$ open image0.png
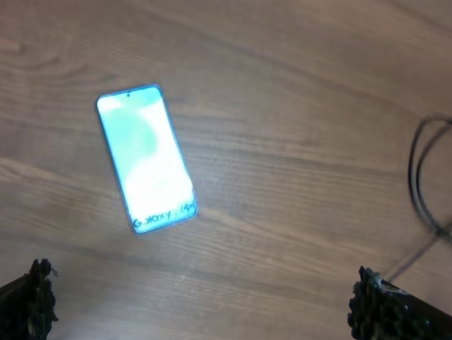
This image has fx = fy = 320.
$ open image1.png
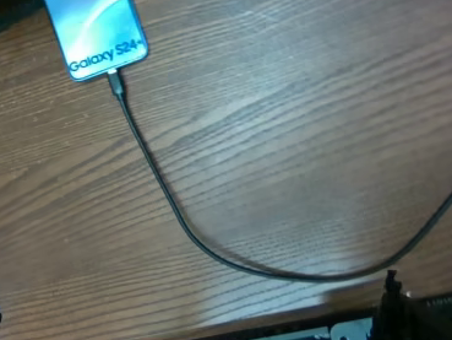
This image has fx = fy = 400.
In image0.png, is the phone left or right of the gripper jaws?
left
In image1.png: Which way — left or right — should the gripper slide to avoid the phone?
right
